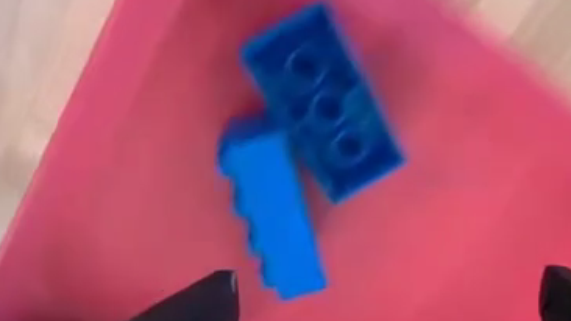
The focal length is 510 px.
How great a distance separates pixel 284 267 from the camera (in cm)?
18.7

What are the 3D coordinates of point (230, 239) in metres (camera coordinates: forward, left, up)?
(0.214, 0.023, -0.033)

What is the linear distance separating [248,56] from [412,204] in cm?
10.1

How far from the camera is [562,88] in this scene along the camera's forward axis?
0.677 feet

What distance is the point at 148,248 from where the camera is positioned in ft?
0.695

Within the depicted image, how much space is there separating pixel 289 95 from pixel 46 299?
5.25 inches

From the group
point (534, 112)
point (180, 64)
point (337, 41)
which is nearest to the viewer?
point (337, 41)

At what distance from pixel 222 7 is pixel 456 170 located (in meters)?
0.117

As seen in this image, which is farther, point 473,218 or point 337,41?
point 473,218

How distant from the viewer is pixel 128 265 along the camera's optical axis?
21.3cm

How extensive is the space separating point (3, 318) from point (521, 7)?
0.701 ft

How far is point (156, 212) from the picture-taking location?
20.7 cm

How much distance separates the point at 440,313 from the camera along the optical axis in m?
0.244

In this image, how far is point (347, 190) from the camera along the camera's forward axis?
0.182 metres

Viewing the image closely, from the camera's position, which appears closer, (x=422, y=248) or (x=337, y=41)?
(x=337, y=41)

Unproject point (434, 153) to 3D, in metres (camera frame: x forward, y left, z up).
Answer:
(0.211, -0.064, 0.003)

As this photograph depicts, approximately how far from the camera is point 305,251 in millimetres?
185

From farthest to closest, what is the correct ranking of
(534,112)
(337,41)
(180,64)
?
(534,112)
(180,64)
(337,41)

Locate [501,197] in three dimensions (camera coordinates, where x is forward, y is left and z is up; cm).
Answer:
(22.3, -10.0, -1.7)

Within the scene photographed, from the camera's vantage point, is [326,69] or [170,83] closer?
[326,69]

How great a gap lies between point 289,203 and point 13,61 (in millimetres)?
102

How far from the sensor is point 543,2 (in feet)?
0.632

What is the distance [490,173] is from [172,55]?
141mm
